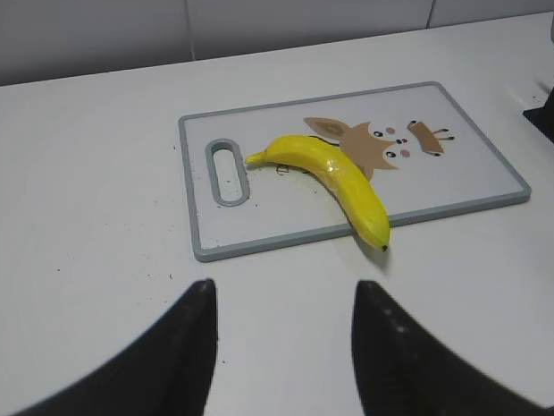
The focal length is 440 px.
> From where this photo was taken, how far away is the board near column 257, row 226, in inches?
17.7in
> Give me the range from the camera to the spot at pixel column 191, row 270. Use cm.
42.2cm
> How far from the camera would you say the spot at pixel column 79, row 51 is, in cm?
64.5cm
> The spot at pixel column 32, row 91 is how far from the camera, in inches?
24.1in
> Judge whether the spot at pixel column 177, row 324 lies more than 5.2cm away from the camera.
yes
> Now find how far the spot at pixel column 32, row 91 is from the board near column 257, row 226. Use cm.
40.4cm
